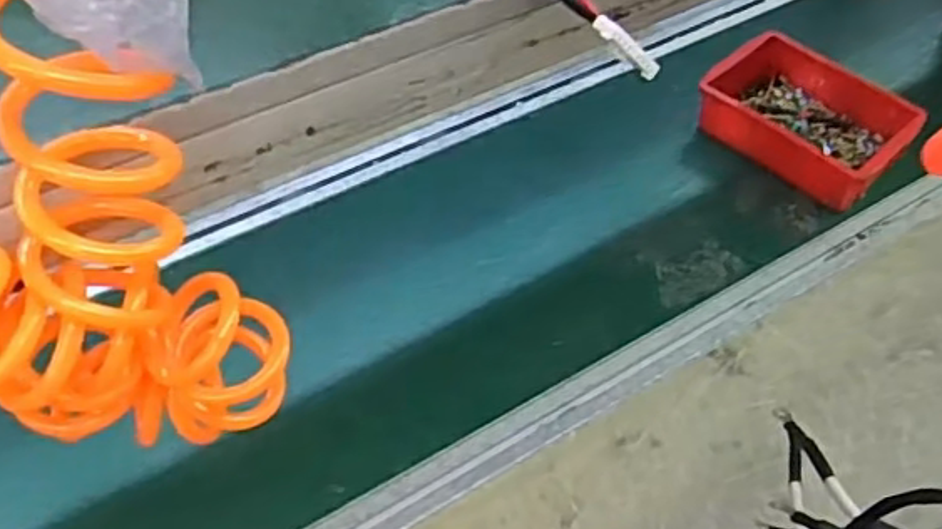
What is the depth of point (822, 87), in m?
0.940
